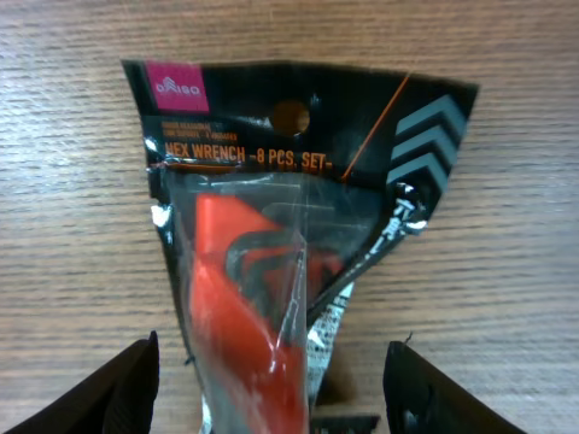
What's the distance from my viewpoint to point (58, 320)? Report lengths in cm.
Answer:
12.1
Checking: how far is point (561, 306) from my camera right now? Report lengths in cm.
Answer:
12.5
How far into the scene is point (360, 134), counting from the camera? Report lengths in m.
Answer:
0.103
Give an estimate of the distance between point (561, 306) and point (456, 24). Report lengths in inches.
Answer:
3.6
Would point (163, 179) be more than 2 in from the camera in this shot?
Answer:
Yes
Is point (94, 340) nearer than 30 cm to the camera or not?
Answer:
Yes
